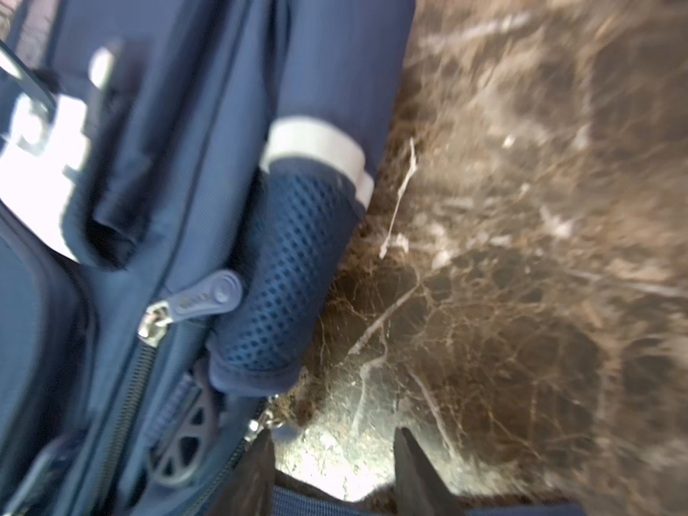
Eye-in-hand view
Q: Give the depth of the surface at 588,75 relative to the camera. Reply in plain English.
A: From the viewpoint of this photo, the surface at 588,75 is 11.8 centimetres away.
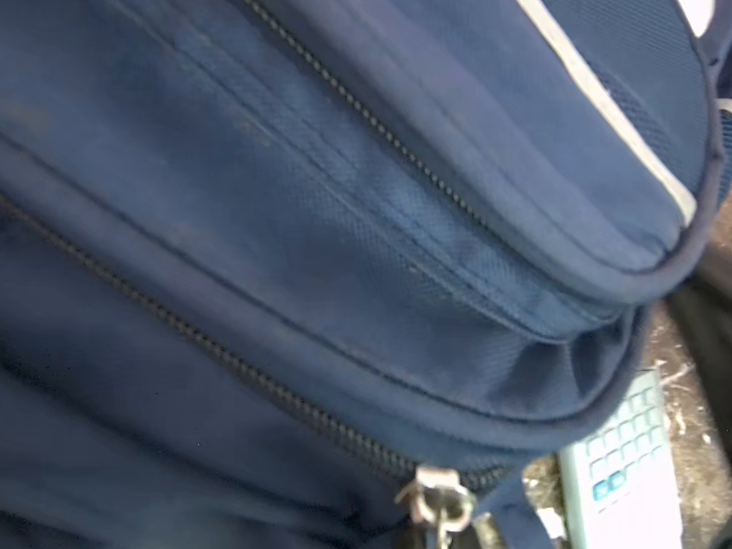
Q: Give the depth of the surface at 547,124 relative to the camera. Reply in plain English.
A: From the viewpoint of this photo, the surface at 547,124 is 10.0 centimetres away.
